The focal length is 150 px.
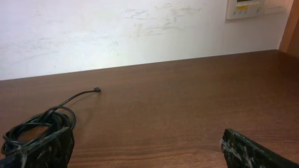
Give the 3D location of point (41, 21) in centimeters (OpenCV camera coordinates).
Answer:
(-37.6, -21.9, 52.8)

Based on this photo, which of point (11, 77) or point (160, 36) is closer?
point (160, 36)

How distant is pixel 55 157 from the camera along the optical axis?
0.257 feet

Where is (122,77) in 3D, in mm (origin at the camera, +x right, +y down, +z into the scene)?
(-90, -20, 542)

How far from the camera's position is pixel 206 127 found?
0.311m

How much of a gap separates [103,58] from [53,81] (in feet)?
0.676

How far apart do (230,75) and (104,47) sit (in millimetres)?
458

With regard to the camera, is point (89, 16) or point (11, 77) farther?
point (11, 77)

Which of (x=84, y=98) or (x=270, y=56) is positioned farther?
(x=270, y=56)

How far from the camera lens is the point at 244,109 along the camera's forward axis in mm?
346

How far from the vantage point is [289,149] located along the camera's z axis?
0.837ft

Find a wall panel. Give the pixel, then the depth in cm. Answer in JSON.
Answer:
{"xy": [245, 9], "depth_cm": 53.5}

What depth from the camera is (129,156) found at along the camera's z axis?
27.3 cm

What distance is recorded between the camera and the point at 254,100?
369mm

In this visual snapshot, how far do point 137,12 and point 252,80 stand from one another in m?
0.430

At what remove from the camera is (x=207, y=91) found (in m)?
0.421

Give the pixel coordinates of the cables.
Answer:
[40, 127]

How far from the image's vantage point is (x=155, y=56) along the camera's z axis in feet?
2.022

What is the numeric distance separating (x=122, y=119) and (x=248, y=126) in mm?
269
